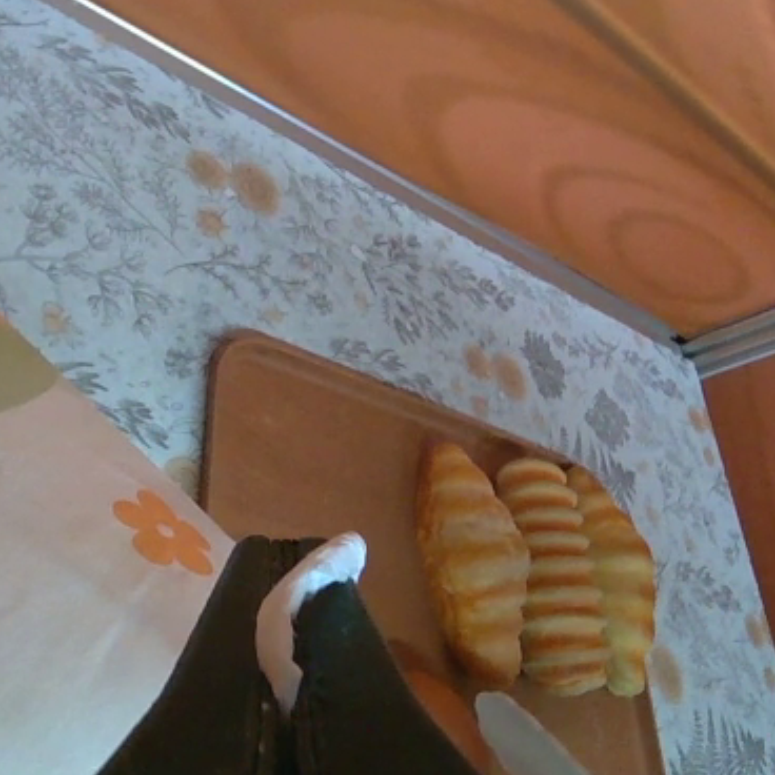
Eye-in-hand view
<question>How much left-right adjustment before the fingers are lined up with the brown tray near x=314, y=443?
a) right 0.02 m
b) left 0.02 m</question>
<answer>a</answer>
<question>the depth at the brown tray?
a) 0.91 m
b) 0.48 m</question>
<answer>b</answer>
